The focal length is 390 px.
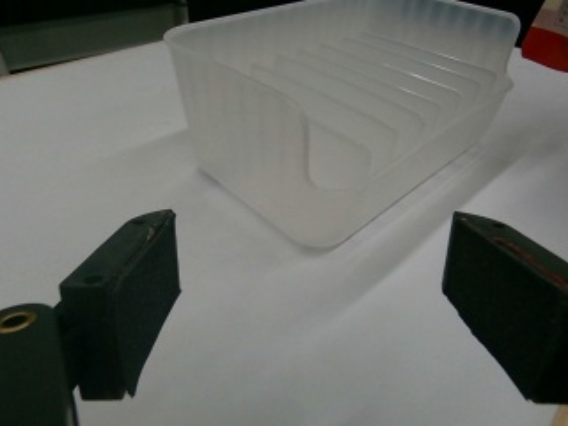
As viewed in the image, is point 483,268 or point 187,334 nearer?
point 483,268

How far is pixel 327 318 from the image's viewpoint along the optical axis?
19.3cm

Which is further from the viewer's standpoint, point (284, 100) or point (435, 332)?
point (435, 332)

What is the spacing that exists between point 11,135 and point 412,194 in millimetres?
313

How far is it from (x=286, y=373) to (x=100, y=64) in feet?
1.298

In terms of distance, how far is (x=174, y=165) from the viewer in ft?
0.927

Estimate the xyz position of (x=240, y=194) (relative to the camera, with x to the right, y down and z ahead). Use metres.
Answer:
(-0.027, -0.012, 0.242)

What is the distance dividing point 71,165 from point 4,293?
11.4cm

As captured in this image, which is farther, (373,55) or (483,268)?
(373,55)

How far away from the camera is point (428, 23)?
32.4 centimetres

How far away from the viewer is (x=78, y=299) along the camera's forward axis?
0.212 feet

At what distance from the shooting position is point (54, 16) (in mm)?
1476

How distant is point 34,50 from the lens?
1.465 m

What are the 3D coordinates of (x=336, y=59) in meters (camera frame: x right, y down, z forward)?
(0.043, -0.127, 0.318)

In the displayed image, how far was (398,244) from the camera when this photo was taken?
0.234m

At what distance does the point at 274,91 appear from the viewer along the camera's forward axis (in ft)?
0.556

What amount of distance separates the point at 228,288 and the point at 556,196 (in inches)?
9.51
